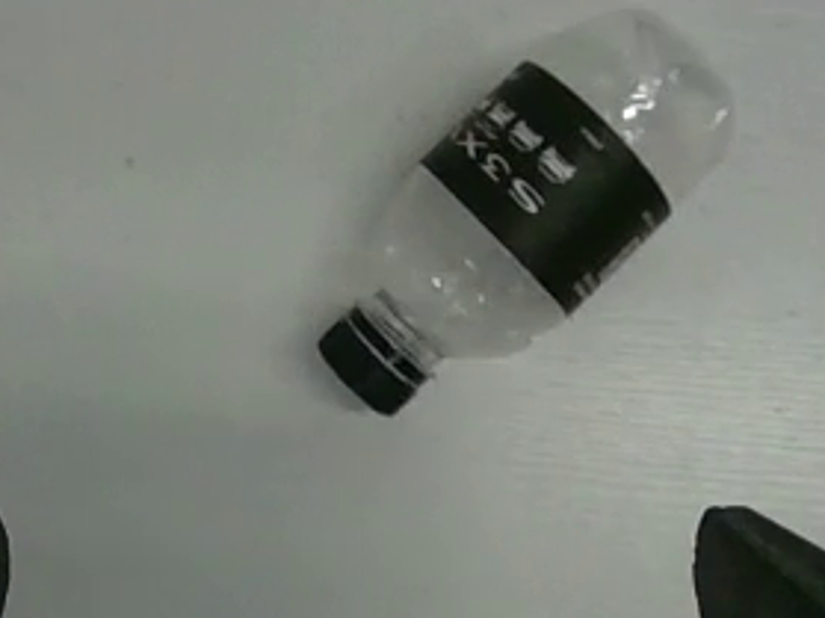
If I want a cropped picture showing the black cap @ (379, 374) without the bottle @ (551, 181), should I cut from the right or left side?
right

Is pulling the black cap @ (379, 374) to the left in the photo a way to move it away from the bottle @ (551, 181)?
yes

